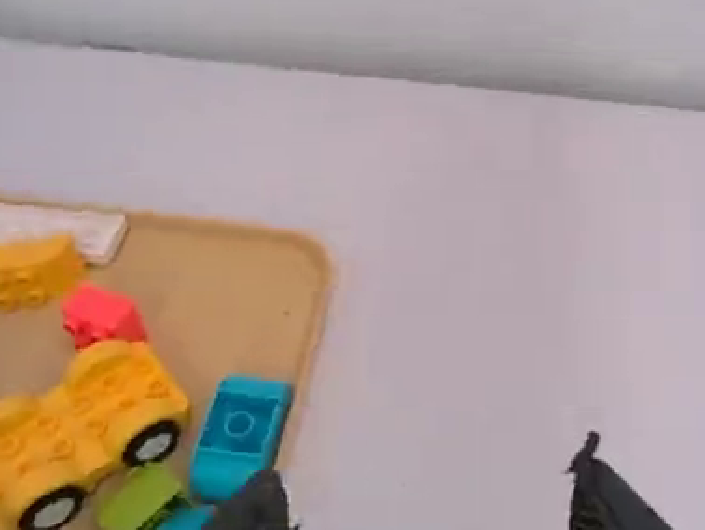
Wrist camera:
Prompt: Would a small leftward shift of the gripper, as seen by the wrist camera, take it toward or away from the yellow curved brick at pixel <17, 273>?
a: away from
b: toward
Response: b

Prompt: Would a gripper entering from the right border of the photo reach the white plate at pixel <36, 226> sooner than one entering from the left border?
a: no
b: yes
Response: a

